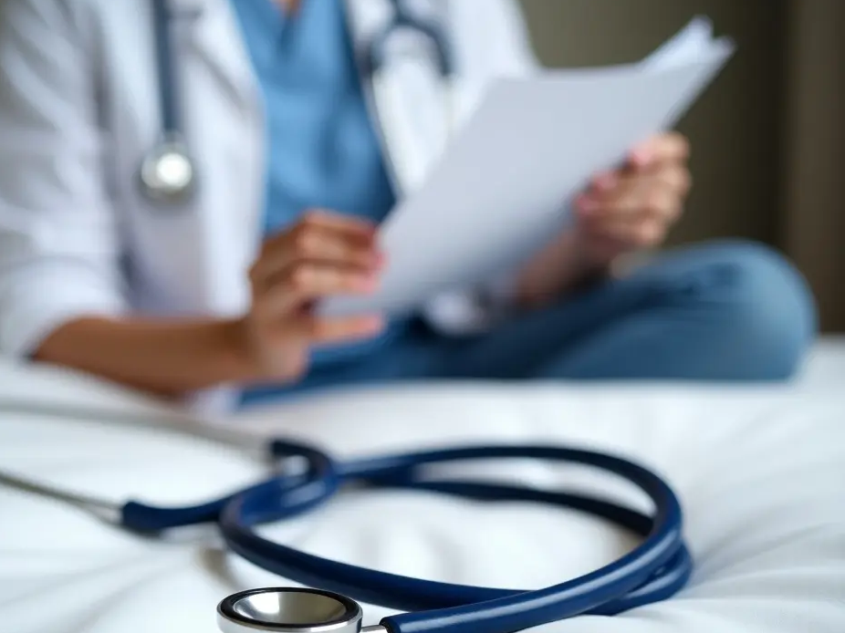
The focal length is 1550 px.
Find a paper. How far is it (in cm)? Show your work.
Position in the image: (528, 170)
Edges: (327, 313), (711, 29)
Size in pixels = √((711 − 327)² + (313 − 29)²) = 478 px
True size ≈ 33.3 cm
Depth = focal length × true size ÷ size in pixels = 1550 × 33.3 ÷ 478 = 108.0 cm
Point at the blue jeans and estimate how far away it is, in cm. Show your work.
Position in the image: (621, 330)
Edges: (244, 400), (808, 302)
Size in pixels = √((808 − 244)² + (400 − 302)²) = 572 px
True size ≈ 48.8 cm
Depth = focal length × true size ÷ size in pixels = 1550 × 48.8 ÷ 572 = 132.2 cm
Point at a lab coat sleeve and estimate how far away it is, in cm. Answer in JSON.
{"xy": [36, 160], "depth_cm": 127.8}
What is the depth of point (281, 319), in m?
1.12
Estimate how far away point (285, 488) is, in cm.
89.0
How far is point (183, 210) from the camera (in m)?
1.29
